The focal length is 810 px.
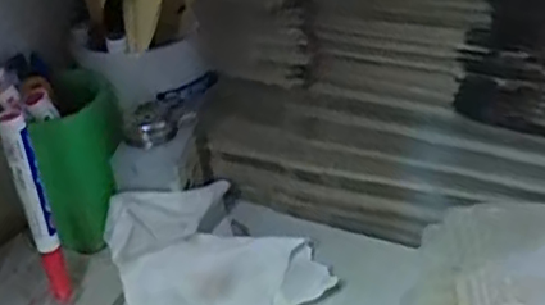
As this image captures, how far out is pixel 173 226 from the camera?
0.577 metres

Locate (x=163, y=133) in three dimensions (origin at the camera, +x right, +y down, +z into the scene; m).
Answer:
(-0.079, -0.013, 0.579)

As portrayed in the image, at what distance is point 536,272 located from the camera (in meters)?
0.455

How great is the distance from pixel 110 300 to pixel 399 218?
0.700ft

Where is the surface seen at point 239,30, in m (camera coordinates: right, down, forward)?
(-0.023, -0.085, 0.564)

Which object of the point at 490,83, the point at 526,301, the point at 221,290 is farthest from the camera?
the point at 221,290

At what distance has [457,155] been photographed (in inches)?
21.48

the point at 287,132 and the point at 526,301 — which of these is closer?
the point at 526,301

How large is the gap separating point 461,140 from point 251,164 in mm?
170

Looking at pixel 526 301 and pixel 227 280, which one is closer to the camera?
pixel 526 301

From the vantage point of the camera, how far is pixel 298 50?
0.552 metres

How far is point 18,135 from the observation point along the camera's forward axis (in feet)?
1.626

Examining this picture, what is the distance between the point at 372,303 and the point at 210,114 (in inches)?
7.82

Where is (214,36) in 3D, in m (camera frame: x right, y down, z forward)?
(-0.042, -0.084, 0.586)

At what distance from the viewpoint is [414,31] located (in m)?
0.512

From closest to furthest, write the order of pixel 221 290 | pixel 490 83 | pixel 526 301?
pixel 526 301 < pixel 490 83 < pixel 221 290

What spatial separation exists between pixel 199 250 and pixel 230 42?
0.150 meters

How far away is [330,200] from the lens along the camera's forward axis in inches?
23.92

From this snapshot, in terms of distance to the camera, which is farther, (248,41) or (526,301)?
(248,41)

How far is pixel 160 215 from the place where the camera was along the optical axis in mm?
576

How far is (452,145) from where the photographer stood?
0.544 meters

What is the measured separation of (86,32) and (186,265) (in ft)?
0.647

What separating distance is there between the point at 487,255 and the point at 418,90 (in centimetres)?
12.5
